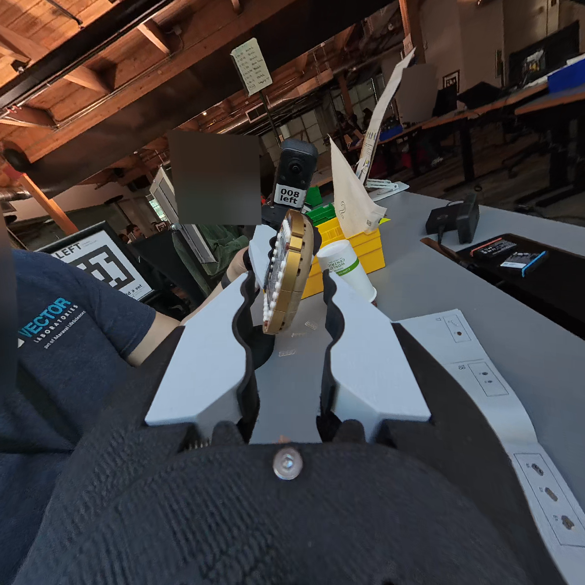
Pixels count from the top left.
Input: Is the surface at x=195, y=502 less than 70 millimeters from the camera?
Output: Yes
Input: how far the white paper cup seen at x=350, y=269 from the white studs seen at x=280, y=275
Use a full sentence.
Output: Going straight from the white paper cup seen at x=350, y=269 to the white studs seen at x=280, y=275 covers 275 millimeters.
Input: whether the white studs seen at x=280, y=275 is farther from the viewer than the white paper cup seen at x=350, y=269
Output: No
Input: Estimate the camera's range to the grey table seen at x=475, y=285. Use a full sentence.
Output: Along the camera's viewing axis, the grey table seen at x=475, y=285 is 391 millimeters out.
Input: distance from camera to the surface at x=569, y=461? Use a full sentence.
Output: The distance between the lens and the surface at x=569, y=461 is 189 millimeters.
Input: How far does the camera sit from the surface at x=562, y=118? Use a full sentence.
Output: The surface at x=562, y=118 lies at roughly 1475 millimeters from the camera.
